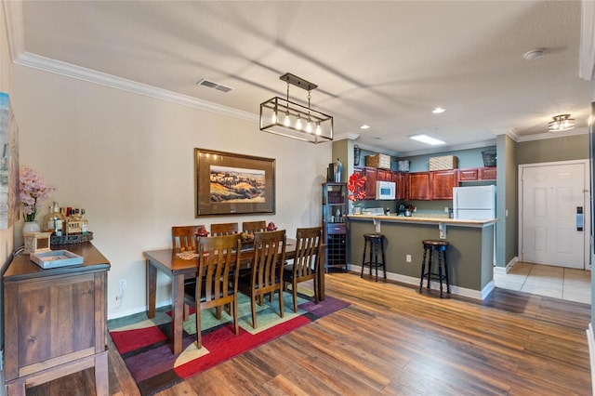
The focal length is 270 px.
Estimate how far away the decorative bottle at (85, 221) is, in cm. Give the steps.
Endpoints: (84, 209), (85, 234)
Actual span ≈ 24.8 cm
Span in pixels = √((85 − 84)² + (234 − 209)²) = 25 px
Depth = focal length × actual span / span in pixels = 270 × 24.8 / 25 = 267.8 cm
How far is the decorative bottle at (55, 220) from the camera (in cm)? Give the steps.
Endpoints: (54, 201), (54, 234)
Actual span ≈ 31.0 cm
Span in pixels = 234 − 201 = 33 px
Depth = focal length × actual span / span in pixels = 270 × 31.0 / 33 = 253.6 cm
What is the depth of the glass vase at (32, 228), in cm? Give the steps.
Endpoints: (22, 228), (39, 226)
Actual span ≈ 14.6 cm
Span in pixels = √((39 − 22)² + (228 − 226)²) = 17 px
Depth = focal length × actual span / span in pixels = 270 × 14.6 / 17 = 231.9 cm
